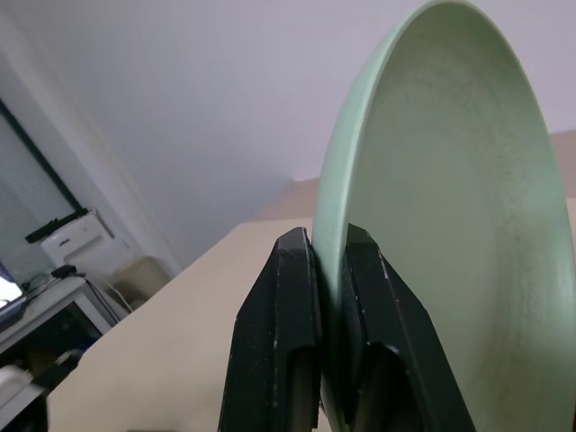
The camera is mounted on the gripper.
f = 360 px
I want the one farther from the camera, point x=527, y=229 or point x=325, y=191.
Point x=527, y=229
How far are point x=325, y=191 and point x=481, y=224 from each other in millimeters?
Roughly 141mm
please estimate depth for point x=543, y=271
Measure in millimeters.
Roughly 191mm
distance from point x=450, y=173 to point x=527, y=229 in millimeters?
Roughly 72mm
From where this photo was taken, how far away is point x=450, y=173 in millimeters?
Roughly 161mm
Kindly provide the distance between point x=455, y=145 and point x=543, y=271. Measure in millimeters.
Roughly 92mm
